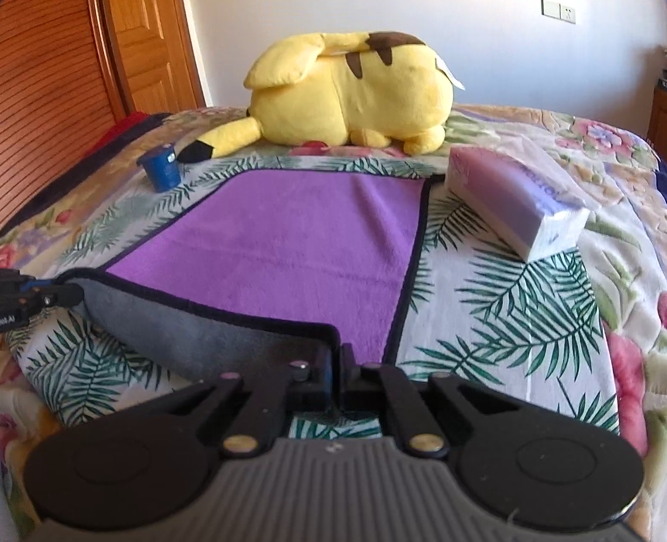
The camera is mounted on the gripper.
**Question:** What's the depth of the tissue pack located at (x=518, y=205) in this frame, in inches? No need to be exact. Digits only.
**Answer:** 10

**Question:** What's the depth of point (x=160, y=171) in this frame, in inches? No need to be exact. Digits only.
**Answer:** 17

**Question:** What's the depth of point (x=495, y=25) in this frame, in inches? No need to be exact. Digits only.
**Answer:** 37

